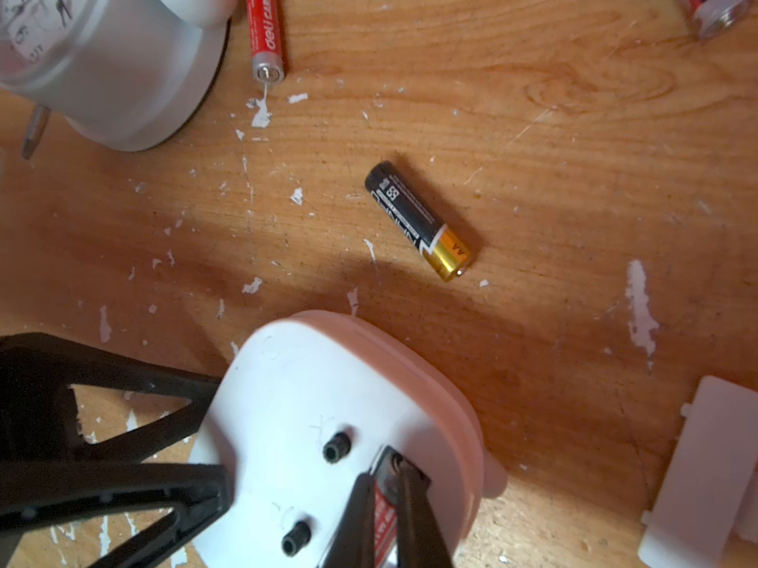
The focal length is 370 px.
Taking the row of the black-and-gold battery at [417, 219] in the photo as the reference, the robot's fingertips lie below it.
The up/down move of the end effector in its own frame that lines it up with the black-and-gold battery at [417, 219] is 4.8 cm up.
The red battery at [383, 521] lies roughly 0.8 cm from the fingertips.
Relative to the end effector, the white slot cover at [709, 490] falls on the right.
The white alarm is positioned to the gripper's left.
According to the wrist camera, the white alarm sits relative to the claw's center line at 1.0 cm up.
